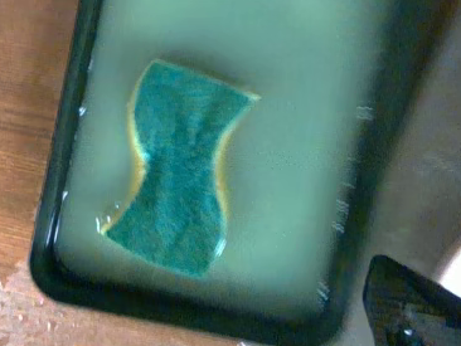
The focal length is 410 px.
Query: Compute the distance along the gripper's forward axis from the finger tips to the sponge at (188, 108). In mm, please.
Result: 151 mm
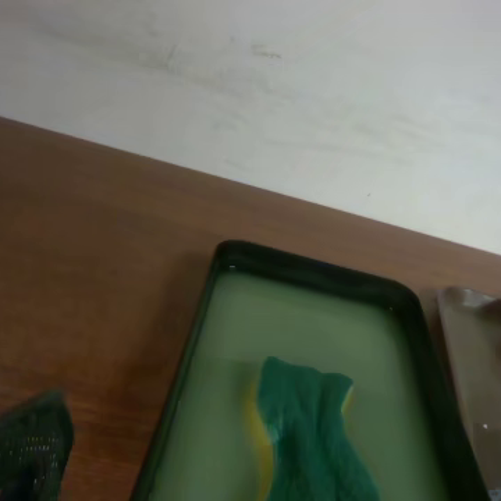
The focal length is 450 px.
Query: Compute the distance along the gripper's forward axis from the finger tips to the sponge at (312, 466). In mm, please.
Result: 101 mm
